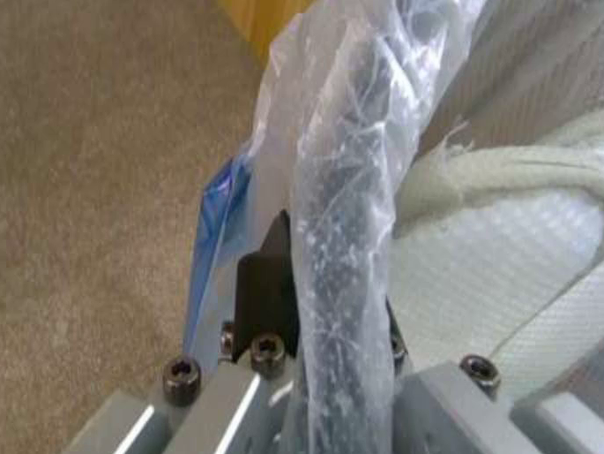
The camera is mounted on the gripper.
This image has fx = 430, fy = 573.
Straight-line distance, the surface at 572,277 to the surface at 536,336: 2.7cm.
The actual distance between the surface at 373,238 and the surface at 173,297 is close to 43.6cm.
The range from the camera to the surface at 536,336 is 20.3cm.
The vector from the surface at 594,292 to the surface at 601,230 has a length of 2.2cm.
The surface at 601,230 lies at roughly 20.9cm from the camera.
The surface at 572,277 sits 20.7cm from the camera.
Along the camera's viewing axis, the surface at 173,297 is 50.1cm out.
